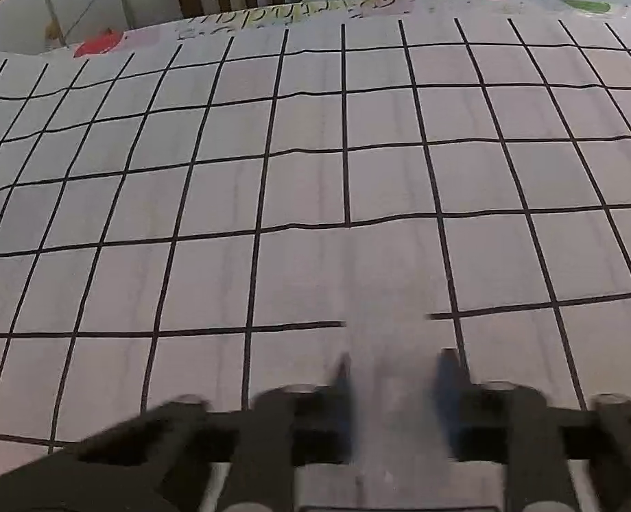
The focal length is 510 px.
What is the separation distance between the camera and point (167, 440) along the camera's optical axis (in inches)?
3.32

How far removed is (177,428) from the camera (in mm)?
90

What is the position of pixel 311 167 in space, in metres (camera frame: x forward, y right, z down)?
(0.238, -0.002, -0.041)

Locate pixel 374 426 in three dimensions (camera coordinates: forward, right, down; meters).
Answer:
(0.160, 0.018, 0.056)

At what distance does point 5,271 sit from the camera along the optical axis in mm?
225

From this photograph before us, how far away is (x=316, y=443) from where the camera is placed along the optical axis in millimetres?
87

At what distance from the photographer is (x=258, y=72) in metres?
0.29

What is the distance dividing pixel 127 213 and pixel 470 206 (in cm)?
15.9

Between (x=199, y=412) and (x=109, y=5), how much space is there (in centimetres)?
99.1

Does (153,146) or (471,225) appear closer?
(471,225)

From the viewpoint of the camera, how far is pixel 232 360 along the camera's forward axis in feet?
0.60

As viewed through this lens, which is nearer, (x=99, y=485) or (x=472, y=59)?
(x=99, y=485)

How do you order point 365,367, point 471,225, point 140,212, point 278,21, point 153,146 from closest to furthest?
point 365,367
point 471,225
point 140,212
point 153,146
point 278,21

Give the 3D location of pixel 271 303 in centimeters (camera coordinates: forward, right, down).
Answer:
(19.6, -1.7, 1.8)

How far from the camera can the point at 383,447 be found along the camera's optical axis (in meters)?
0.15

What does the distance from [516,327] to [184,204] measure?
155mm

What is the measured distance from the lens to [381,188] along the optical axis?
22.5 cm

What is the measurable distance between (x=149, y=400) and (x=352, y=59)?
221mm

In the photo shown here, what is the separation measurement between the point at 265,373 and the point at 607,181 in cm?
17.5

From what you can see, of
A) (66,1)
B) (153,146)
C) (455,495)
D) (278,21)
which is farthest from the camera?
(66,1)

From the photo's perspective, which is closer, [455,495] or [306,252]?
[455,495]

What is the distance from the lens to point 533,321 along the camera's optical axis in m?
0.17

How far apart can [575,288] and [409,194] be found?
0.269 ft
